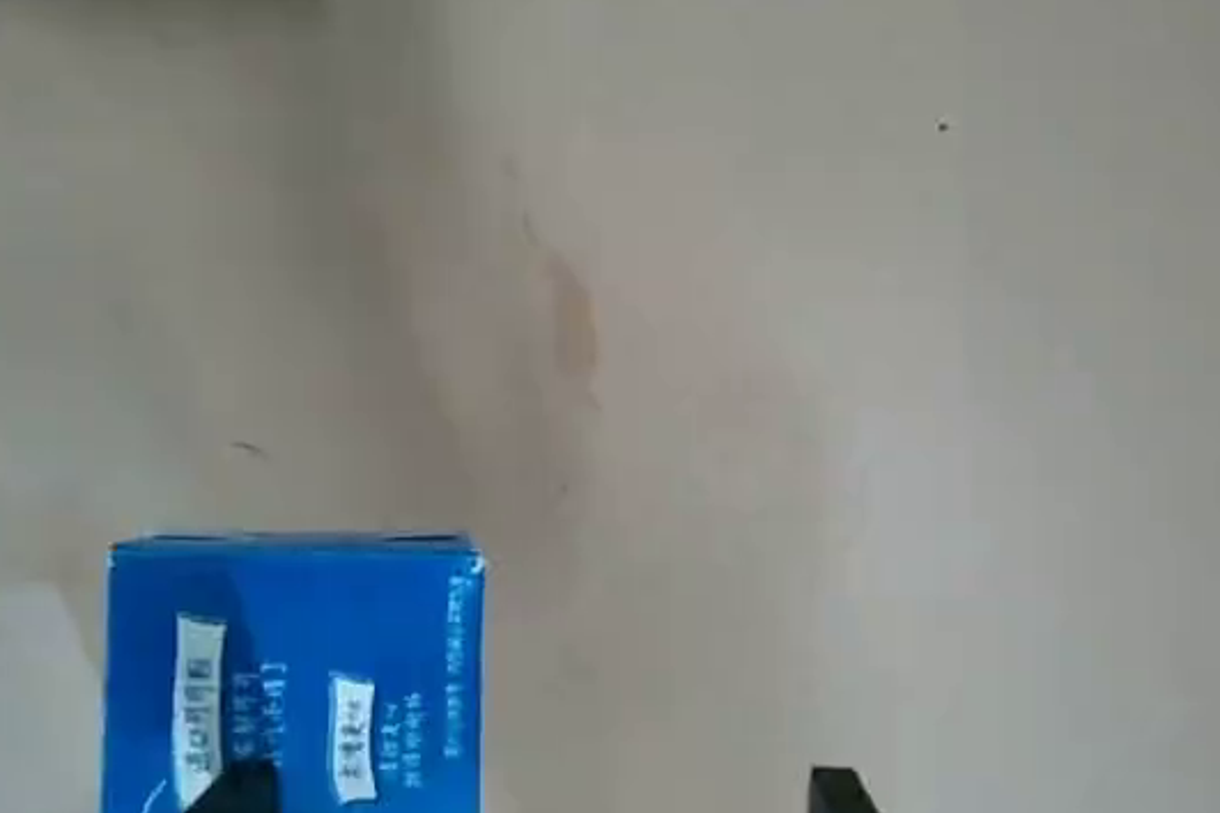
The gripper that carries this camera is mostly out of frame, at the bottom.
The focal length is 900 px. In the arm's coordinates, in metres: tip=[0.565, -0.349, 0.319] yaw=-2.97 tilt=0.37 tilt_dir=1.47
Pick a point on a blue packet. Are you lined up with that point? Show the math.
Blue packet: at (322, 655)
Spot straight below the gripper: (658, 292)
Error right in the image ≈ -0.047 m
Error up in the image ≈ 0.010 m, after correcting for the viewing angle (in raw pixels, the point is below the landing spot)
Image right, in the arm's axes = (cos(yaw), sin(yaw)) = (cos(-2.97), sin(-2.97)) = (-0.985, -0.171)
Image up, in the arm's axes = (-sin(yaw), cos(yaw)) = (0.171, -0.985)
Move = error right × image right + error up × image up = -0.047 × (-0.985, -0.171) + 0.010 × (0.171, -0.985) = (0.048, -0.002) m
Target = tip + move = (0.565, -0.349) + (0.048, -0.002) = (0.613, -0.351) m
Distance to move = √(0.048² + (-0.002)²) = 0.048 m
Lined up (within 0.02 m)? 0.048 ≥ 0.02, so no
